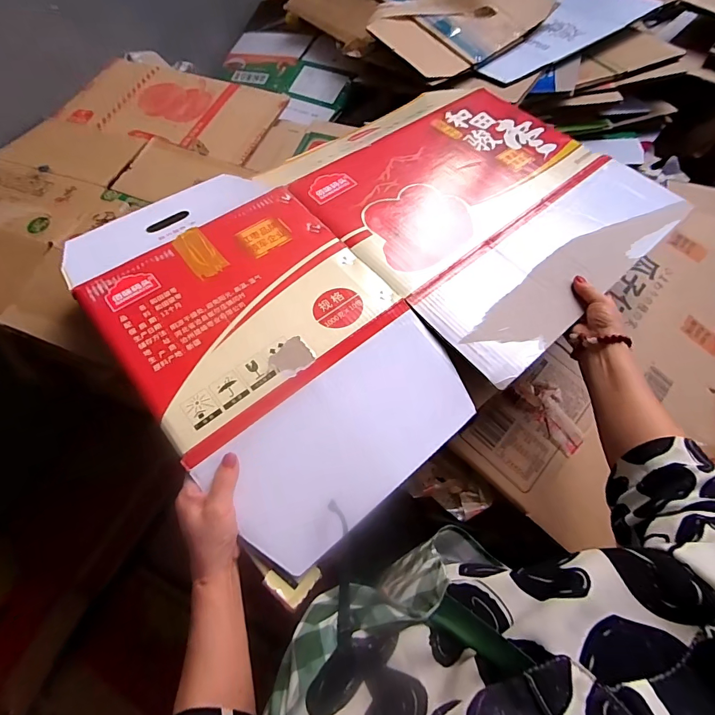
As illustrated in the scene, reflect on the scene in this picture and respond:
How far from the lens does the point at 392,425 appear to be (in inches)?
17.86

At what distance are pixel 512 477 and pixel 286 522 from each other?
12.47 inches

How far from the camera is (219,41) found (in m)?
1.223

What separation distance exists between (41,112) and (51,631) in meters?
1.275

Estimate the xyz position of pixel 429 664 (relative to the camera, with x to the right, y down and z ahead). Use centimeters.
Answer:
(4.2, 17.7, 22.6)

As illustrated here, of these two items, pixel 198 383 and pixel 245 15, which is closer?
pixel 198 383

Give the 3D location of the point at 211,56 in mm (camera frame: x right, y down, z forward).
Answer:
(-451, -932, 1216)

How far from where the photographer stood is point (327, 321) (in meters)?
0.482

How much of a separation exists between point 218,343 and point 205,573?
23.9 cm

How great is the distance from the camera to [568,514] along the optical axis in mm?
522

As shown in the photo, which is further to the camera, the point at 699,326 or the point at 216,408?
the point at 699,326

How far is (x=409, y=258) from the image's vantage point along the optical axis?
21.48 inches

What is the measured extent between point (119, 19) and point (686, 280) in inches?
54.35

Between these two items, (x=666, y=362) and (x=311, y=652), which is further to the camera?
(x=666, y=362)

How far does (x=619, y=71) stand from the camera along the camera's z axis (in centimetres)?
94.2

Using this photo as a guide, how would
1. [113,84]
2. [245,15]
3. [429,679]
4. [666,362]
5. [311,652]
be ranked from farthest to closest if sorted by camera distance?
[245,15] > [113,84] > [666,362] > [311,652] > [429,679]

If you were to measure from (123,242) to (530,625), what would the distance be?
629 mm

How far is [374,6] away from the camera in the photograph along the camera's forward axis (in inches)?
40.71

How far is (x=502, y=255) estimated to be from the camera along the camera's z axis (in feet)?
1.834

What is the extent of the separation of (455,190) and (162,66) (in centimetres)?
83.2

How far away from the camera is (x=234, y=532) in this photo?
0.388 meters

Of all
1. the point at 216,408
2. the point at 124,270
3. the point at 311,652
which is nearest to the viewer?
the point at 311,652

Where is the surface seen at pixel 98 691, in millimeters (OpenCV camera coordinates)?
(-683, 883, 1039)
